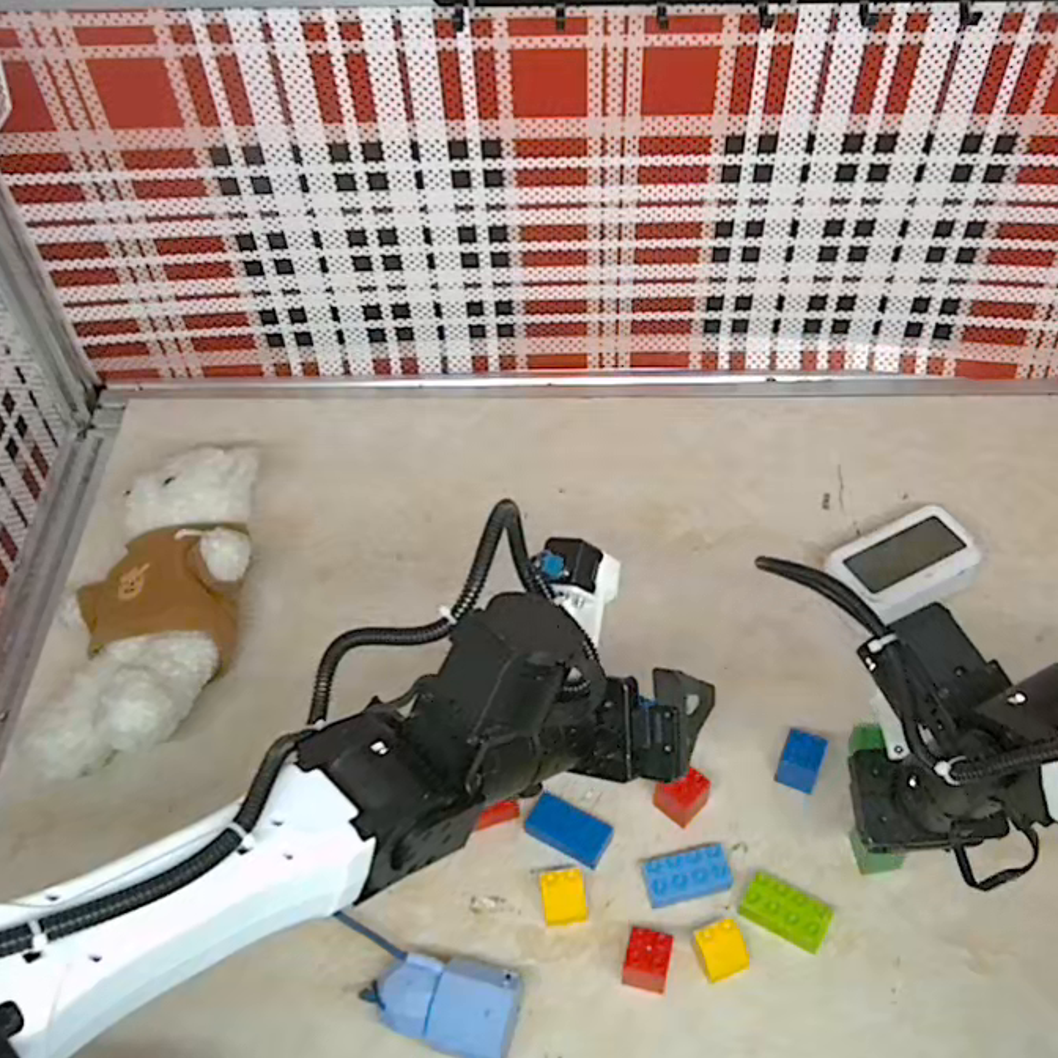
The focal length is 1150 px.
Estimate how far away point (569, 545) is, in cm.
71.9
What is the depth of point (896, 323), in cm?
125.1
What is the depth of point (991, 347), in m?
1.256
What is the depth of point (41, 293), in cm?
115.4
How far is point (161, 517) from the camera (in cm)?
102.4
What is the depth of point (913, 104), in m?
1.035
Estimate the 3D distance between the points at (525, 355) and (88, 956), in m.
0.902
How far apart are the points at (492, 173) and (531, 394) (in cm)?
27.2
